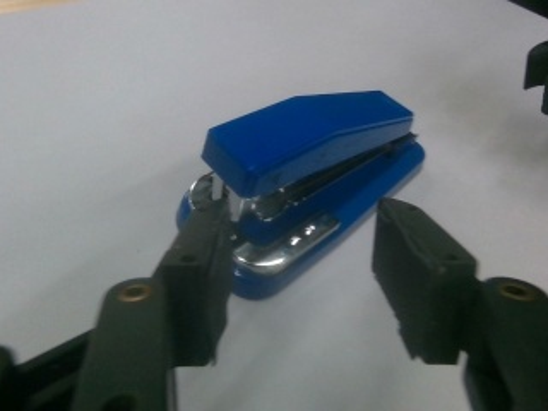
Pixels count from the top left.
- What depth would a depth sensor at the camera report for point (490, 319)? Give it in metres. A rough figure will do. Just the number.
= 0.06
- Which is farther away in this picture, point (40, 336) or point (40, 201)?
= point (40, 201)
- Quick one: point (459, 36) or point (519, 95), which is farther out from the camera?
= point (459, 36)
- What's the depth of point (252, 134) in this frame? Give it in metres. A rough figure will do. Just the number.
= 0.12
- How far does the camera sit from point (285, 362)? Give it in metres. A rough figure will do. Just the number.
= 0.13
